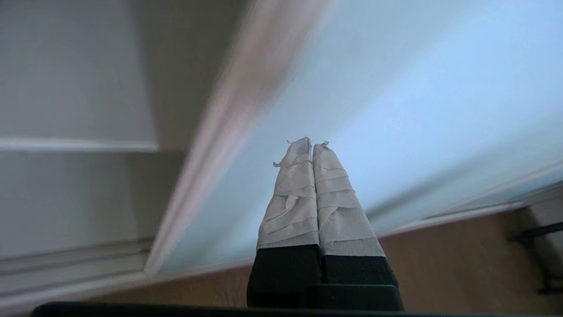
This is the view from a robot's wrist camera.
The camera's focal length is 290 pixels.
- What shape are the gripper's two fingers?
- They are long and taper toward narrow tips.
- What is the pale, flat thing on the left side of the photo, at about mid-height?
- A shelf
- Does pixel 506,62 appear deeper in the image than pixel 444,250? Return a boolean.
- false
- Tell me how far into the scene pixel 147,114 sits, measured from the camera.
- approx. 16.1 inches
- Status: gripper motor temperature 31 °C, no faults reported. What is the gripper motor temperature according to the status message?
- 31 °C
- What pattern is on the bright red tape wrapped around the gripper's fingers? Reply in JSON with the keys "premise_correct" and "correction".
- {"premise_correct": false, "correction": "The tape wrapped around the fingers is whitish, not bright red."}
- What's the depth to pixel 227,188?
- approx. 13.2 inches
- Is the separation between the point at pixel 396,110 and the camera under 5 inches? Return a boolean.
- false
